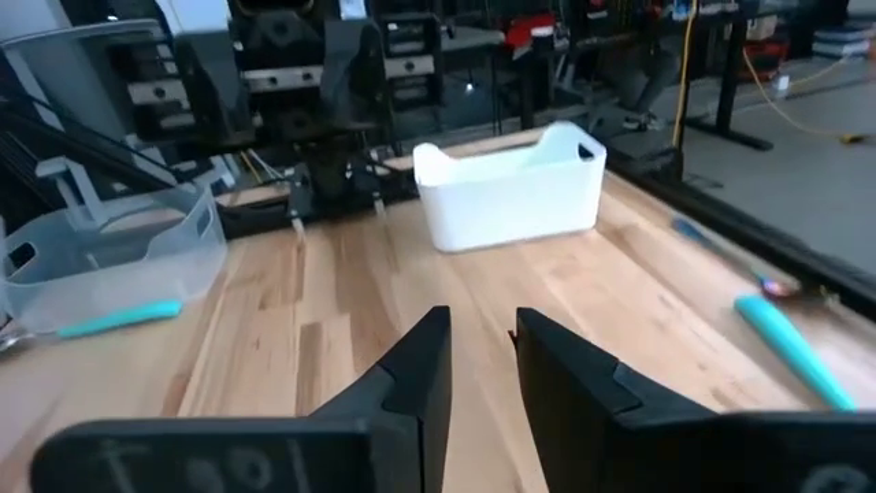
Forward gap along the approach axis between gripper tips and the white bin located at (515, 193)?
0.335 m forward.

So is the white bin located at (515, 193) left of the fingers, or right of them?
Right, that's it.

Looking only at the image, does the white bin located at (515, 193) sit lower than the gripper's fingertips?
No.

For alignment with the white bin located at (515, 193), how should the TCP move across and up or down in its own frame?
The gripper should go 0.057 m right and 0.051 m down.

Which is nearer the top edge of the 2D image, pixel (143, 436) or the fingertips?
The fingertips are nearer the top of the 2D image than pixel (143, 436).

